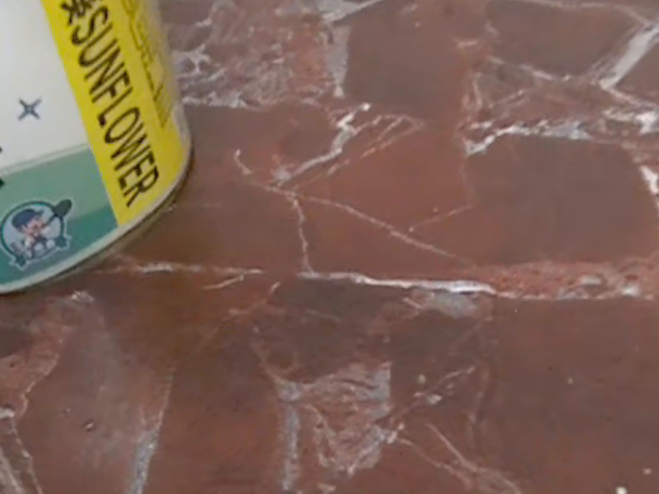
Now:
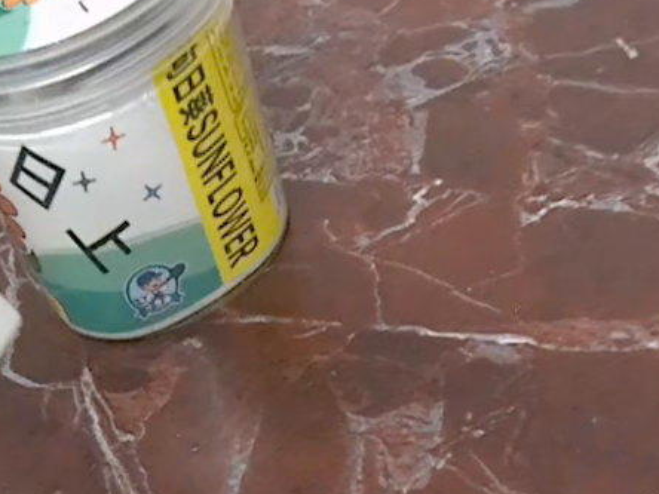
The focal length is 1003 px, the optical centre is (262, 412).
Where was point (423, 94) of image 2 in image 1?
[342, 8]
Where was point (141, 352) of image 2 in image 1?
[20, 309]
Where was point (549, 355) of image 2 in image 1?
[511, 304]
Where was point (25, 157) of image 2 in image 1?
out of view
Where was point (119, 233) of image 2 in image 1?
out of view
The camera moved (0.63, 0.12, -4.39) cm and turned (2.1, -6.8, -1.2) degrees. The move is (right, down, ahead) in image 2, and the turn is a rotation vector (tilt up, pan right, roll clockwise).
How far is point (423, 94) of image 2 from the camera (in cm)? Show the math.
Same point in image 1: (342, 8)
Lens distortion: small, but non-square pixels can throw off triangulation
Estimated depth ≈ 33.2 cm
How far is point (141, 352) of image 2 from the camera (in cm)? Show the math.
Same point in image 1: (20, 309)
Lens distortion: small, but non-square pixels can throw off triangulation
Estimated depth ≈ 28.7 cm
